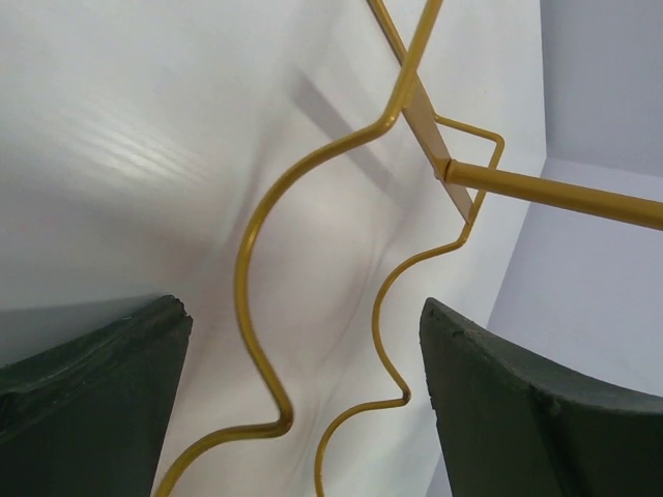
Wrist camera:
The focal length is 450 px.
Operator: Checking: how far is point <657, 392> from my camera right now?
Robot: around 73.8 centimetres
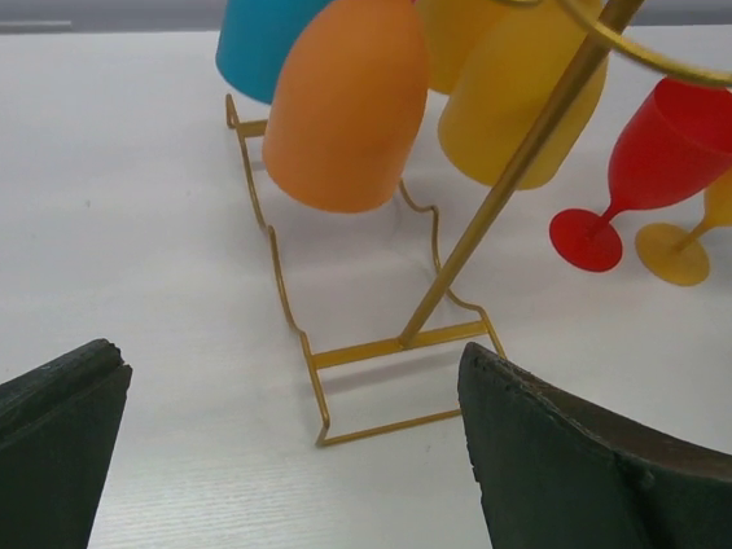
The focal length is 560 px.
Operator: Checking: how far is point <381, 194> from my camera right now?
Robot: around 31.5 centimetres
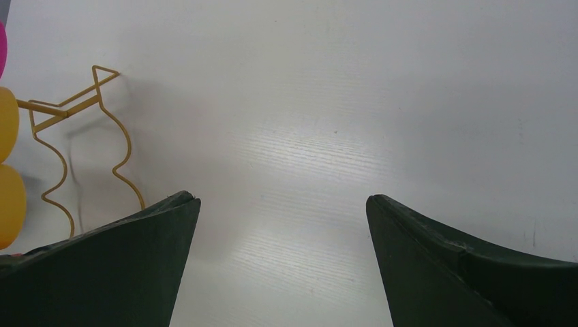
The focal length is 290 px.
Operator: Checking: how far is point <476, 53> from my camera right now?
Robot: around 31.7 centimetres
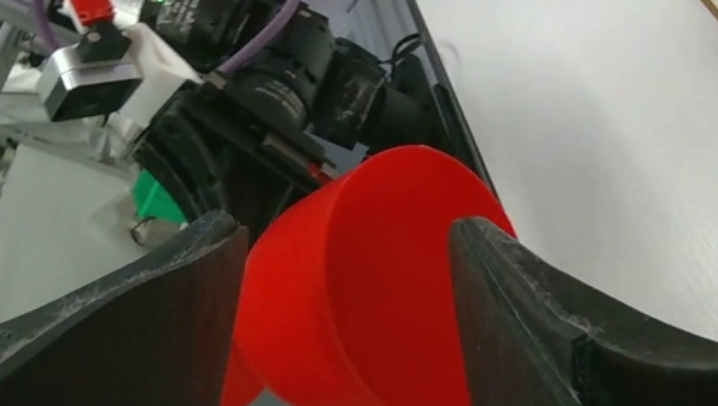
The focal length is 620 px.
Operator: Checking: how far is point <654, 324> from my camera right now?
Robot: around 8.0 centimetres
